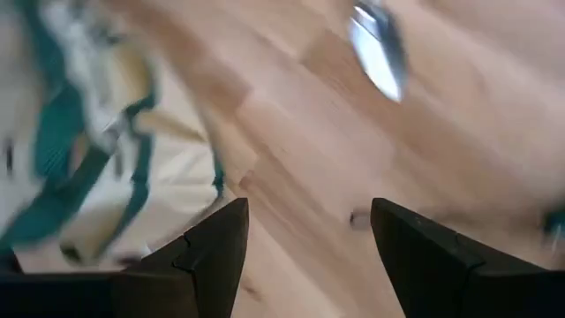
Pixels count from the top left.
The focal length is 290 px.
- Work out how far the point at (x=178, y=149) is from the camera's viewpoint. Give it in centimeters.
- 21.5cm, roughly.
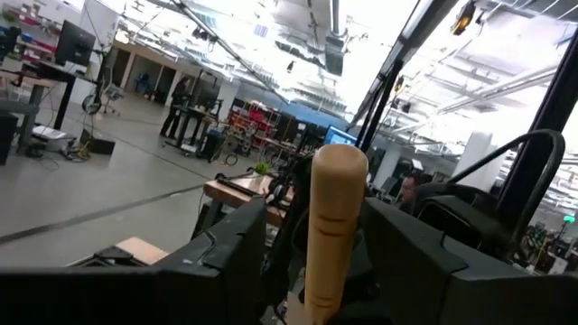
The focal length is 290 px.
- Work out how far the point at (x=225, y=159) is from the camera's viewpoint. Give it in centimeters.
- 604.0cm, roughly.
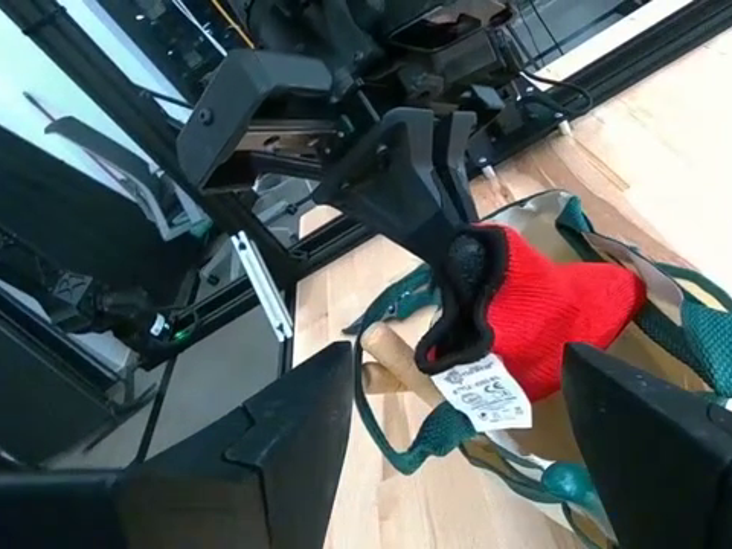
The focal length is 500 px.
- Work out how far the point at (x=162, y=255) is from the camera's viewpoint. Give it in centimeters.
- 287.9cm, roughly.
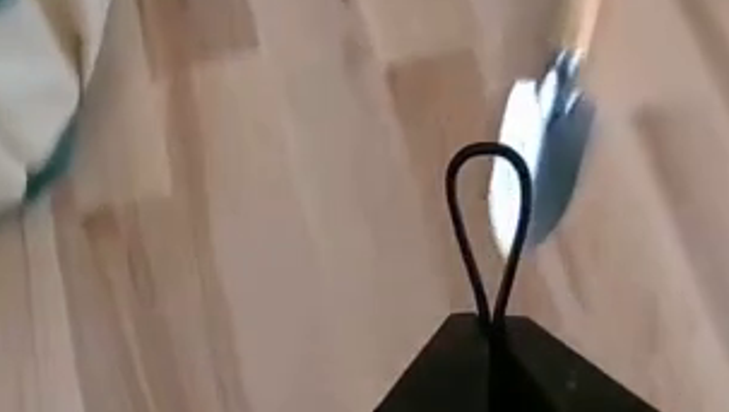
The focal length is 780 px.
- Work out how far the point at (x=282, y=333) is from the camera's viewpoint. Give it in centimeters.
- 27.4cm, roughly.
